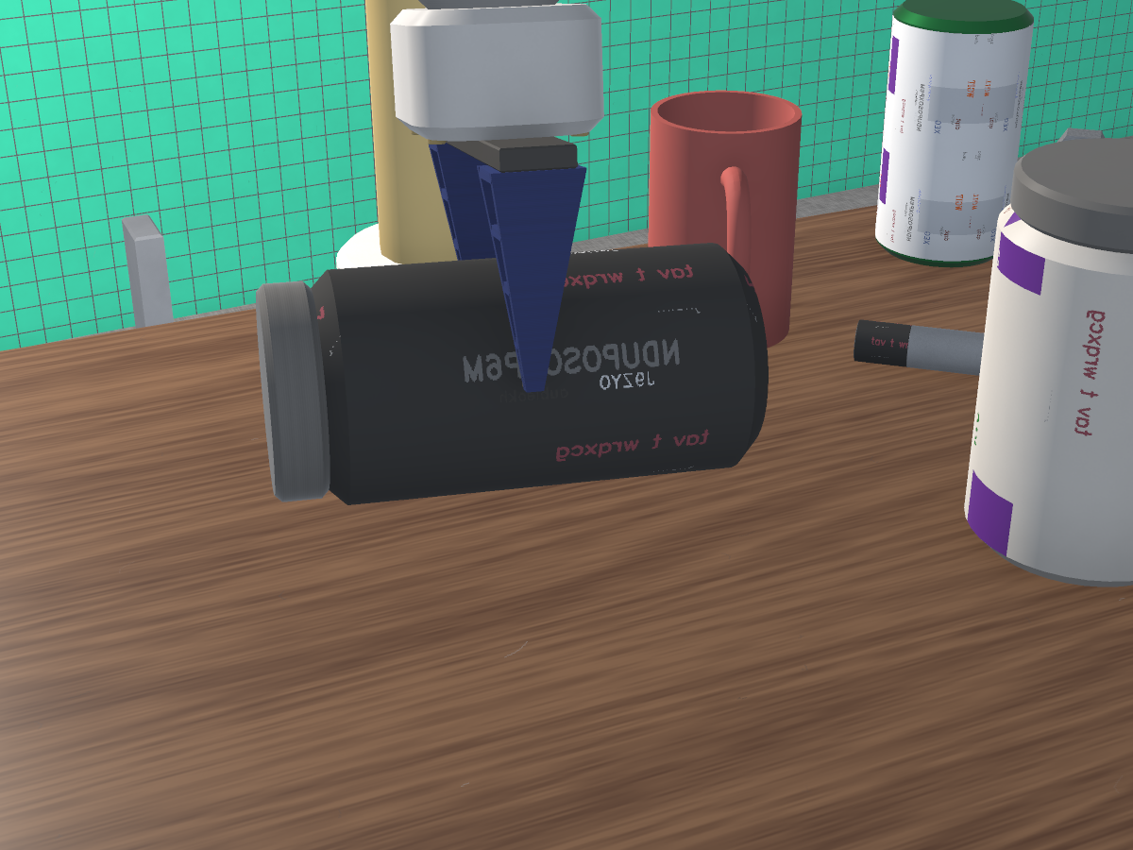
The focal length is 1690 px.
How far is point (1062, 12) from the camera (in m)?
3.609
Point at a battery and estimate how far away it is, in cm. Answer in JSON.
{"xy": [919, 347], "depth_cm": 72.2}
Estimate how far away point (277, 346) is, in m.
0.448
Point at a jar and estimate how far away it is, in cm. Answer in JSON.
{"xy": [458, 399], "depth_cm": 45.4}
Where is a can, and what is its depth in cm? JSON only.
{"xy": [951, 127], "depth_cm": 80.2}
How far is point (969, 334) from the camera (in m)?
0.720
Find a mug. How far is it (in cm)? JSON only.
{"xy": [730, 186], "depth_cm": 69.0}
